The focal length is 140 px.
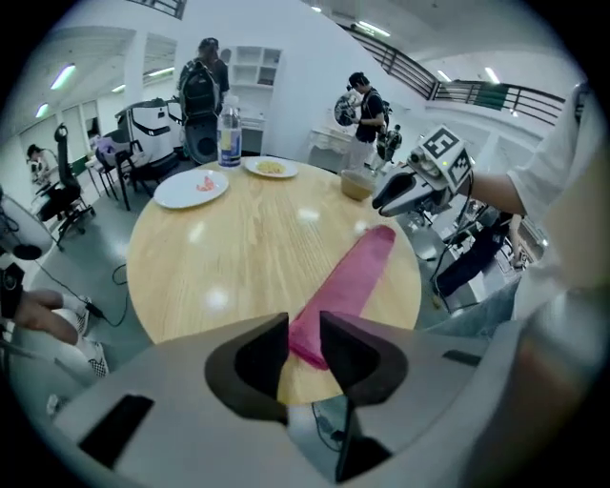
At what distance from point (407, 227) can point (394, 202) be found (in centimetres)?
272.4

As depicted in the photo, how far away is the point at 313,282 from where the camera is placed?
0.18 m

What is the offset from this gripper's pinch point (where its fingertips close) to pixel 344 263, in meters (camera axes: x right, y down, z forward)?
(0.052, -0.023, 0.094)

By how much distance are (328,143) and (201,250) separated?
2.50 metres

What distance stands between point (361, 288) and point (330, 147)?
2506 millimetres

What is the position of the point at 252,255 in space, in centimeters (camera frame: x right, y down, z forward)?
(-7.0, 1.8, 18.8)

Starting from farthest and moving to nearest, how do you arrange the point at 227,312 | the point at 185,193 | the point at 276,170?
the point at 276,170 > the point at 185,193 > the point at 227,312

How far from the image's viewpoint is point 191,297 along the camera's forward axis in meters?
0.13

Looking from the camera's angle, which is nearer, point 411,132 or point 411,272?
point 411,272

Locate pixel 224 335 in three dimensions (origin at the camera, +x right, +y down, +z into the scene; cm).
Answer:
(-4.1, 4.8, 6.1)

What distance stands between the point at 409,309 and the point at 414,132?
4393mm

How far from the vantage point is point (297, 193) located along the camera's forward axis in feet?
1.07

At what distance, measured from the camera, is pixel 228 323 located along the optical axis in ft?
0.42

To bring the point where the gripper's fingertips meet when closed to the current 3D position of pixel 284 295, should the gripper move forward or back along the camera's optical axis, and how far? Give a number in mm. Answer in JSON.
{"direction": "forward", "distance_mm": 54}

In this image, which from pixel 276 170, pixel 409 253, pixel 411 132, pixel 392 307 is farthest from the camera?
pixel 411 132

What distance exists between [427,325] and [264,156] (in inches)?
73.21

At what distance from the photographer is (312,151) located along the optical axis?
2.19 m

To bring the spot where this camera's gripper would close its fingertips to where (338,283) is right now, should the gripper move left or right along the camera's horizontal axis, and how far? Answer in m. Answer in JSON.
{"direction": "right", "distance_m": 0.037}

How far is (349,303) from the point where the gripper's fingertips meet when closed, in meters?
0.07

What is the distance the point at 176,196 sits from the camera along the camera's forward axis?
0.694 feet

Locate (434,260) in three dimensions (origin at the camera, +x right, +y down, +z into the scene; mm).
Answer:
(2126, 294, 1852)

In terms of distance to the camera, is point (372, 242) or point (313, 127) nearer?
point (372, 242)

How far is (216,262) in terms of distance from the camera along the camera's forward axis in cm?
16.7

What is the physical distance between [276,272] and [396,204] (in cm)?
23.0

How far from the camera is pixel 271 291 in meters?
0.16

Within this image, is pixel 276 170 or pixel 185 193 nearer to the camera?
pixel 185 193

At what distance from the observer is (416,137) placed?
100.10 inches
